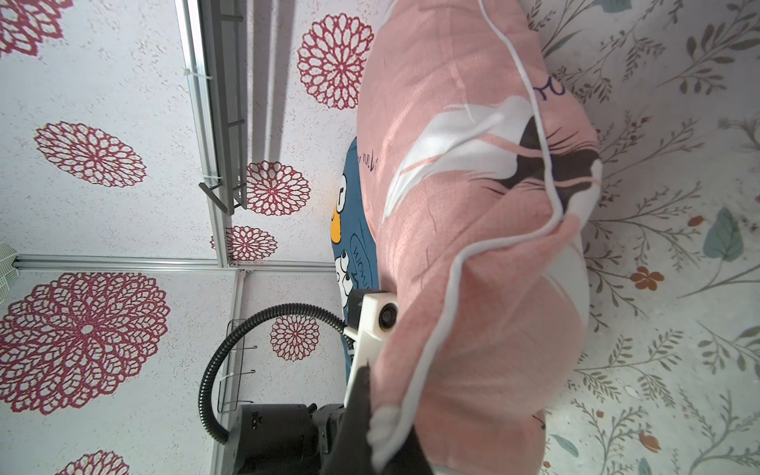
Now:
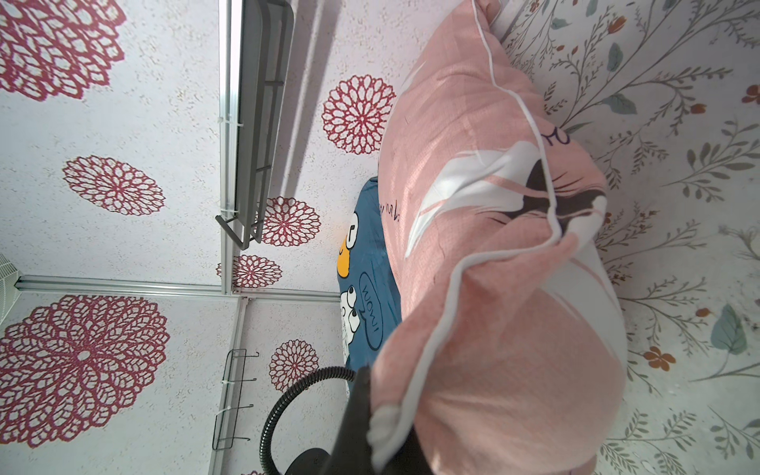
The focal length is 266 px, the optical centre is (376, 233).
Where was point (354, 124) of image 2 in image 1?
[334, 74]
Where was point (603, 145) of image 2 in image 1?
[593, 54]
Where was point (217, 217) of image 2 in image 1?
[201, 185]
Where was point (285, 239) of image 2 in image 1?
[276, 207]
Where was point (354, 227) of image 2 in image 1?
[343, 189]
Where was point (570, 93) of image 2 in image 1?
[559, 2]
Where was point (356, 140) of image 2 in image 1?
[337, 93]
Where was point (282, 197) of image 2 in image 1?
[266, 161]
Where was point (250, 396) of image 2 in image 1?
[252, 362]
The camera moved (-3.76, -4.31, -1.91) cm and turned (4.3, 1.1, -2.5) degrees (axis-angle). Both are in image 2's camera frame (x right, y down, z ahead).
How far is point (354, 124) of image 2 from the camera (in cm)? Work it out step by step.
Same point in image 1: (334, 74)
Lens distortion: small, but non-square pixels can throw off triangulation
Estimated depth ≈ 58.3 cm
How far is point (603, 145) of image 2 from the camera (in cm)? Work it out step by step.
Same point in image 1: (593, 54)
Lens distortion: small, but non-square pixels can throw off triangulation
Estimated depth ≈ 29.3 cm
